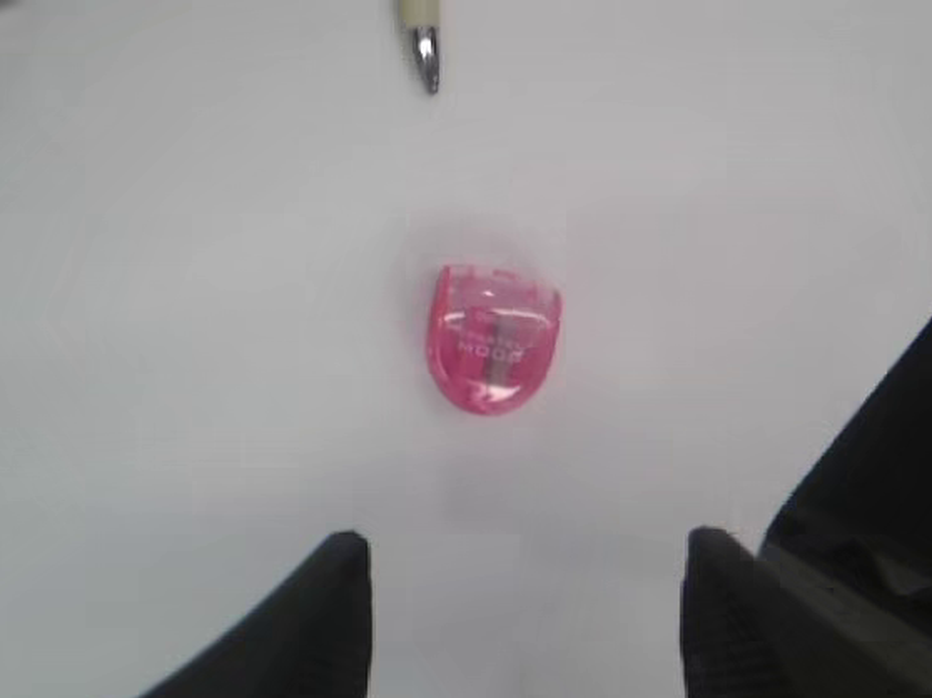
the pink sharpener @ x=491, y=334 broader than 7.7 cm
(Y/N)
N

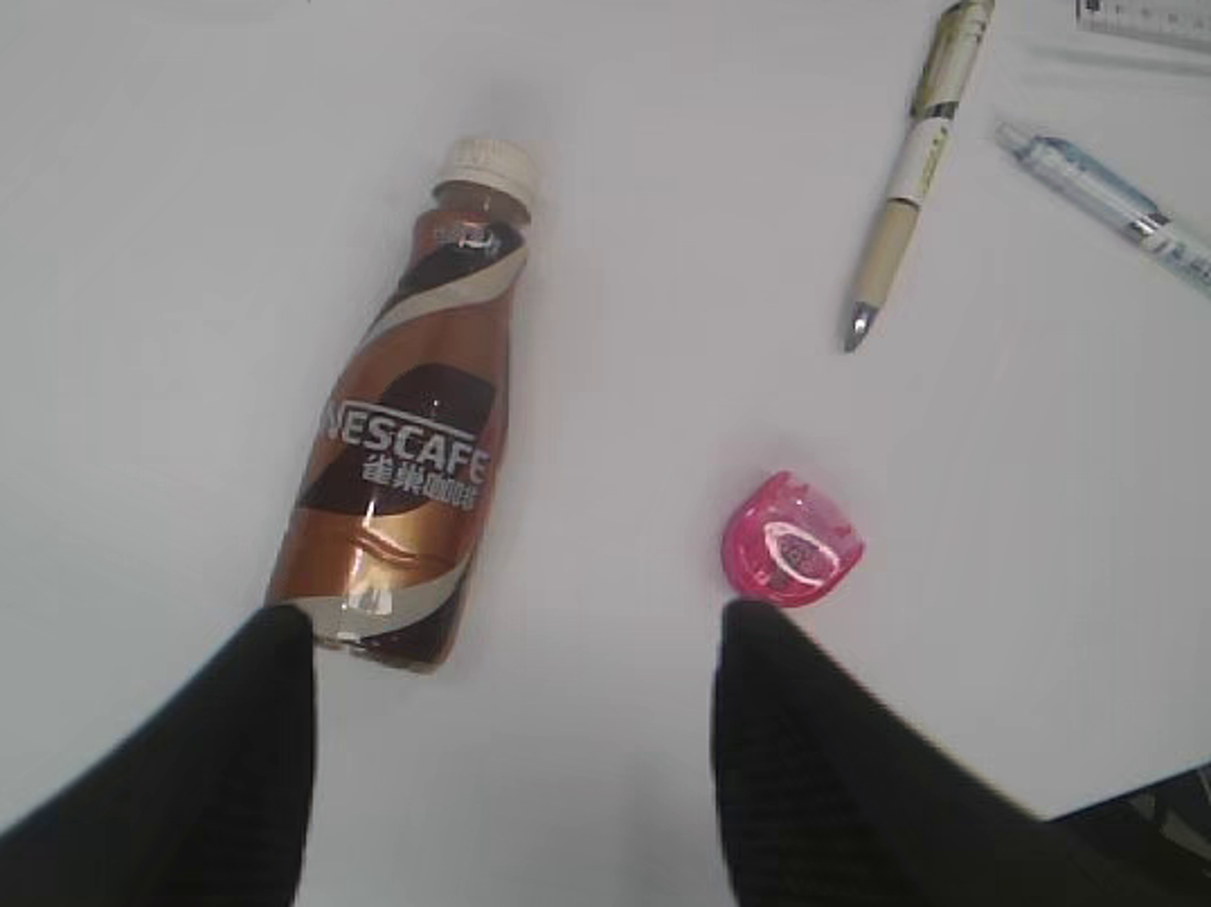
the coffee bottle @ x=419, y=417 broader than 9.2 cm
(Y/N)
N

